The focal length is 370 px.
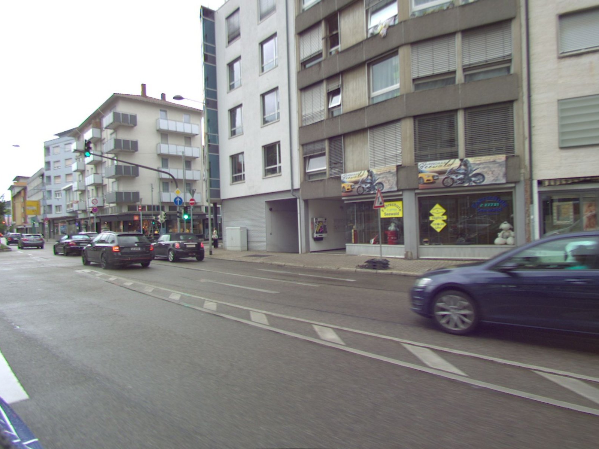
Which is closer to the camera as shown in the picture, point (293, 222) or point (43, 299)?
point (43, 299)

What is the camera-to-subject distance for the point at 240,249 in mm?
23459

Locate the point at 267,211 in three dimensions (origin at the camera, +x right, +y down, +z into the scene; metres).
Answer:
(-1.91, -0.76, 22.54)

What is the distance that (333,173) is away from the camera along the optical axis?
18.2 metres

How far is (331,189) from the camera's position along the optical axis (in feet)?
59.3

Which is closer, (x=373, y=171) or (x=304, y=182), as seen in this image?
(x=373, y=171)

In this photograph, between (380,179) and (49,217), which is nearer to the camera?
(380,179)

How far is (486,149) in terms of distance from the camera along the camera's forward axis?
1433cm

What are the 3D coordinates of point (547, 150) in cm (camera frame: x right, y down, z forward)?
(854, -249, 1292)

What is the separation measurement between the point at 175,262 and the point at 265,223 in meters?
6.53

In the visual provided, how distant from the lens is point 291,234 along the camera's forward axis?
78.1 ft

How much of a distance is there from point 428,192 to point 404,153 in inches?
70.9

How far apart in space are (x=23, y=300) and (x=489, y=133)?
15408 mm

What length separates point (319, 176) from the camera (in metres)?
19.3

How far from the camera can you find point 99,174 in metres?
47.5

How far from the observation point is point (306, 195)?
19380mm

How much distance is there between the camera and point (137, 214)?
136 ft

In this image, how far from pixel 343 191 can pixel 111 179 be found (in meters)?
35.7

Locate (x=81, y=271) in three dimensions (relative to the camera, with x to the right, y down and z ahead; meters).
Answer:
(-8.13, 1.69, 13.87)

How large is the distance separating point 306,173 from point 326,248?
4202mm

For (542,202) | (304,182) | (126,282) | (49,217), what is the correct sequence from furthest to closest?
(49,217), (304,182), (542,202), (126,282)

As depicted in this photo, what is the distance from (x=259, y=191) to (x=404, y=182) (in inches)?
392

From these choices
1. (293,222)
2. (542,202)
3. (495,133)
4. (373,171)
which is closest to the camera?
(542,202)
